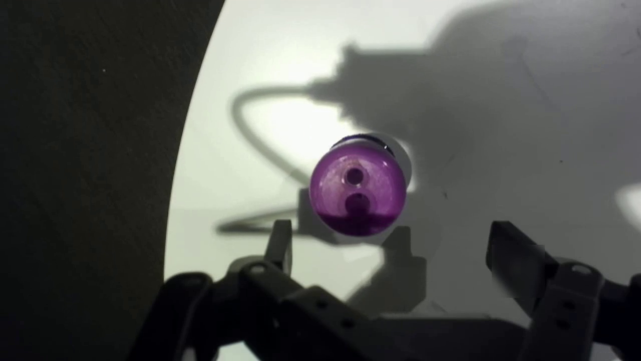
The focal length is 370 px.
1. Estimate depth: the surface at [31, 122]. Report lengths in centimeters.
That's 114.3 centimeters.
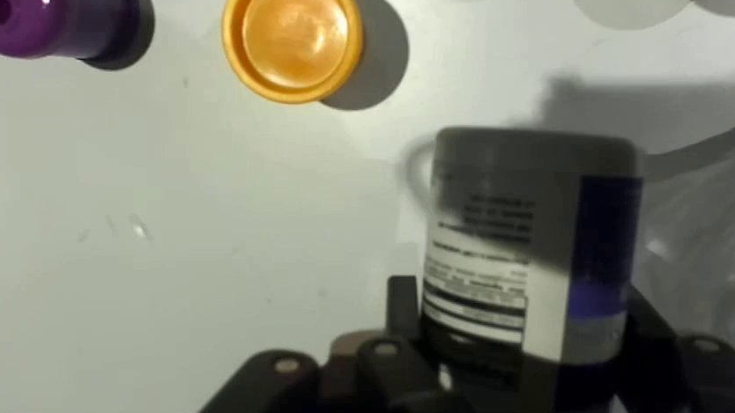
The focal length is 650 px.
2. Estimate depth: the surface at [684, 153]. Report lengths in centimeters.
That's 26.9 centimeters.
